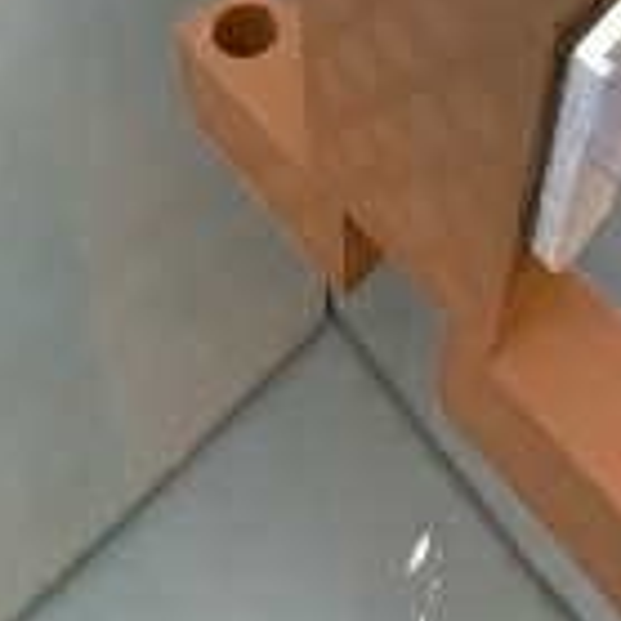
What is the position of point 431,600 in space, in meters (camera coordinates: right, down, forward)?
(0.062, 0.111, 0.361)

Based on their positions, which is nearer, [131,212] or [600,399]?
[600,399]

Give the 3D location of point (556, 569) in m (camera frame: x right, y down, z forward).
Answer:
(0.124, 0.098, 0.347)

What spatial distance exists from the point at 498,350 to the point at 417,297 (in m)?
0.249

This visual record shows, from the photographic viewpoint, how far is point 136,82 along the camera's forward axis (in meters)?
0.376

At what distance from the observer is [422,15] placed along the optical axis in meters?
0.115

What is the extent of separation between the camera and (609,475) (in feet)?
0.455

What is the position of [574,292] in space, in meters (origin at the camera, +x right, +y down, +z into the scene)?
(0.062, -0.003, 0.159)

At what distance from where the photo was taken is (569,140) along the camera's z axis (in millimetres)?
107

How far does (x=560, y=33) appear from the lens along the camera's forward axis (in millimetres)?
97

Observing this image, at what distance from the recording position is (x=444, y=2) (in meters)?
0.110

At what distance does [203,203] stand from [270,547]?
0.144 m

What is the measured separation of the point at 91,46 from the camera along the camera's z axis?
36.6cm

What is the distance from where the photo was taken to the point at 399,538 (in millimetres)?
377

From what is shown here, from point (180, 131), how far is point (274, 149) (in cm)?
21.3

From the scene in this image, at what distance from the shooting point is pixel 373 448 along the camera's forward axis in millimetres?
401

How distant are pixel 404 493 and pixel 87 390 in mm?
172

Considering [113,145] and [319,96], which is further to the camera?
[113,145]

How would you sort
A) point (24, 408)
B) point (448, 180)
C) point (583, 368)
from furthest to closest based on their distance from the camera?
point (24, 408) > point (583, 368) > point (448, 180)

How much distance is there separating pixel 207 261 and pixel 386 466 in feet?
0.432

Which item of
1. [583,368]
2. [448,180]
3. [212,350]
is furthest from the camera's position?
[212,350]

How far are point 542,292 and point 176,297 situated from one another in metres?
0.269

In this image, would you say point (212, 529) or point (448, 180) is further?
point (212, 529)
